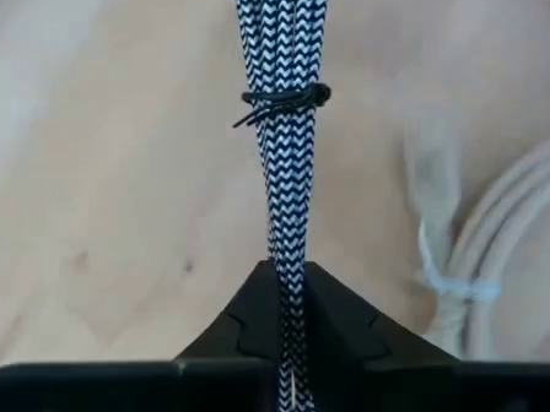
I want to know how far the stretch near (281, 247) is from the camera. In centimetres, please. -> 9.5 cm.
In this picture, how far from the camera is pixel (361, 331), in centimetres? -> 6.8 cm.
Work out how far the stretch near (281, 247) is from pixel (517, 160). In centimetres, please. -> 12.5 cm.
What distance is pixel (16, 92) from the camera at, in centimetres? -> 18.8 cm.
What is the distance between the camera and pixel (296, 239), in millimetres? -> 95 mm.
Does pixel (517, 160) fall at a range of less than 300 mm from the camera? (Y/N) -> Y.
